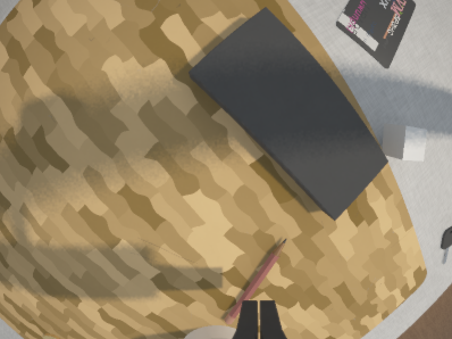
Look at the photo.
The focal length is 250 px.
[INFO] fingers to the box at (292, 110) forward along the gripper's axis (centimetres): 1.4
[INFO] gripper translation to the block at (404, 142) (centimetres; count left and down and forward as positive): (-10.1, -10.3, 2.9)
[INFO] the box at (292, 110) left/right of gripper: right
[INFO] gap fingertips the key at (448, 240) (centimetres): 24.2
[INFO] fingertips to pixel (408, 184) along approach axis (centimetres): 6.7
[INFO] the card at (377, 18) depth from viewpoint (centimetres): 13.8
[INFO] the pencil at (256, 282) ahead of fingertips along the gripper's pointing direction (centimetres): 3.8
